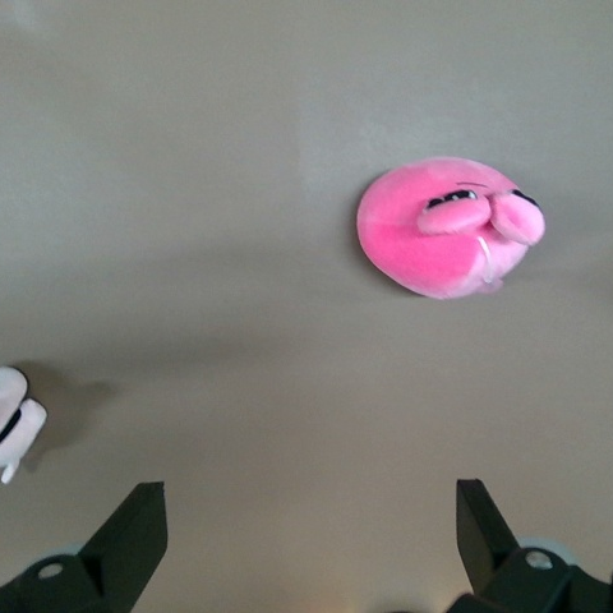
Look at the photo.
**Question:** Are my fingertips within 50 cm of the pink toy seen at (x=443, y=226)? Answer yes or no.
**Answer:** yes

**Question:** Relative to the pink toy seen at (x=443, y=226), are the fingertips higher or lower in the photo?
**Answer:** lower

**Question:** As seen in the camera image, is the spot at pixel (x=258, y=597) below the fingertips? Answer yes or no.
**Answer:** yes

